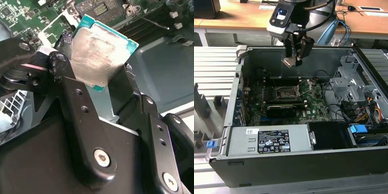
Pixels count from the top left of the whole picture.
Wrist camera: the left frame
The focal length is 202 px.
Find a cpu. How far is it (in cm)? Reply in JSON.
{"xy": [102, 54], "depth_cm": 14.3}
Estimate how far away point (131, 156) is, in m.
0.08
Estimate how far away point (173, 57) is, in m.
0.28
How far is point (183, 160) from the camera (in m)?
0.10
